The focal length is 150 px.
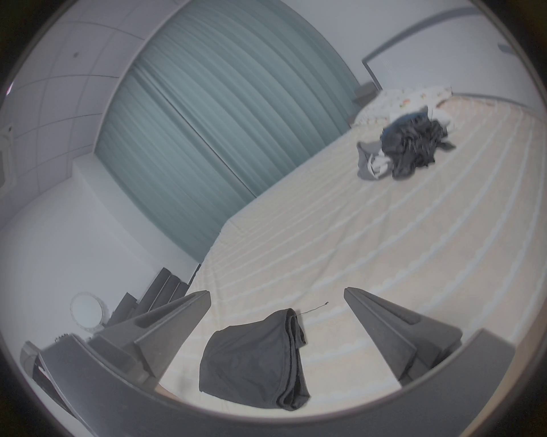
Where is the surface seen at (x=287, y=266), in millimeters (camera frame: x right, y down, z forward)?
(44, 144, 436)

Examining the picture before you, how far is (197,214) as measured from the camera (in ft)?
6.24

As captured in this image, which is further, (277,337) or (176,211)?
(176,211)

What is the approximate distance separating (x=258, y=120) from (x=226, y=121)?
33.3 cm

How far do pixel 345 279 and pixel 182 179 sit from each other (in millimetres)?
1986

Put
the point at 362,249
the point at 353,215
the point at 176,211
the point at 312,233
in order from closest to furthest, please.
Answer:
the point at 362,249
the point at 353,215
the point at 312,233
the point at 176,211

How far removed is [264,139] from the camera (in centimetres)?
142.5

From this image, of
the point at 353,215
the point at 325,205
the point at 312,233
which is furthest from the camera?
the point at 325,205

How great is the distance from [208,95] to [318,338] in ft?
6.32

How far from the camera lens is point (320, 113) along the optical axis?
126.8 cm

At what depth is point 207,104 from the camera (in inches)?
48.23

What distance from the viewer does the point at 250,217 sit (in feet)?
3.54

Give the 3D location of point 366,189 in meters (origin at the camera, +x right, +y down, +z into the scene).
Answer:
(0.305, -0.096, 0.433)

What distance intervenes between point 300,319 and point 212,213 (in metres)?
1.86

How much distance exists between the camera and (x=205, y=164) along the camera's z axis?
156.5cm

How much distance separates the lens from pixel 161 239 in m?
2.04

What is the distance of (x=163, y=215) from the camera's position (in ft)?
6.34

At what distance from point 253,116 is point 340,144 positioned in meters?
0.93

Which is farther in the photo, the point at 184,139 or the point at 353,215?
the point at 184,139

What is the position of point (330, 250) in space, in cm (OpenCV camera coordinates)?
(15.1, 8.2, 36.8)

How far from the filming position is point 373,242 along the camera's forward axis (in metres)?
0.29

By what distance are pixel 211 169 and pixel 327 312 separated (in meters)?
1.75
